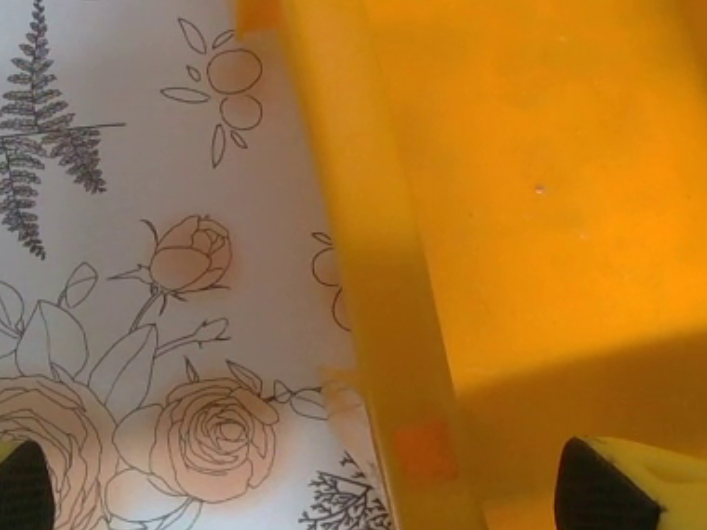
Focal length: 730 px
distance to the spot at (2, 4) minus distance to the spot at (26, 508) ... 7.3 cm
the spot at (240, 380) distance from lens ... 15.9 cm
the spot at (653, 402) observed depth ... 17.0 cm
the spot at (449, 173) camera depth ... 16.8 cm
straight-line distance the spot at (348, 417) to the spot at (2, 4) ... 12.4 cm
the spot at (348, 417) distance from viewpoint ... 16.2 cm
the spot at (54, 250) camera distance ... 15.6 cm
